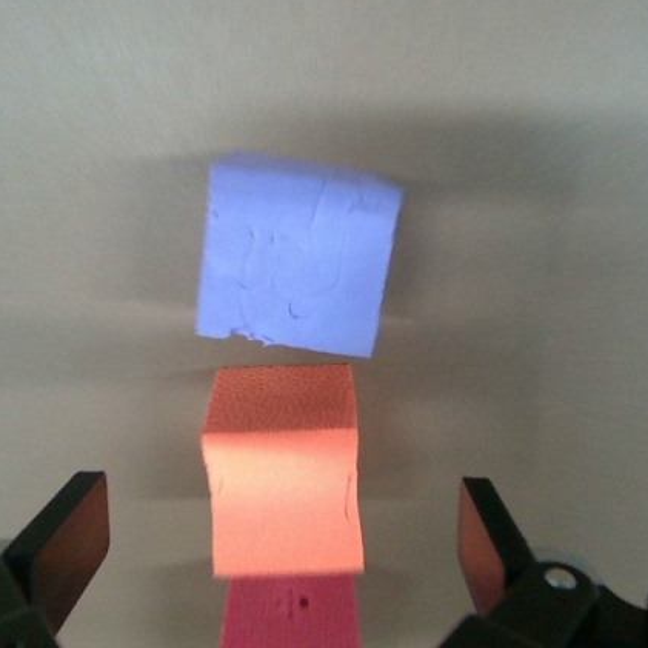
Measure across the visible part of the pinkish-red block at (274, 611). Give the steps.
Real span ~ 6.0 cm
Endpoints: (225, 611), (357, 611)
Apparent span = 357 - 225 = 132 px
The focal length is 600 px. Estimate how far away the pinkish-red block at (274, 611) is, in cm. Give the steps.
Depth = focal length * real span / apparent span = 600 * 6.0 / 132 = 27.3 cm
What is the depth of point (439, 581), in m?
0.308
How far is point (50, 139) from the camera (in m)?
0.240
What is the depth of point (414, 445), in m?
0.285
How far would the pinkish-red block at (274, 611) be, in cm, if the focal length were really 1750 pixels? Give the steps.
Depth = focal length * real span / apparent span = 1750 * 6.0 / 132 = 79.5 cm
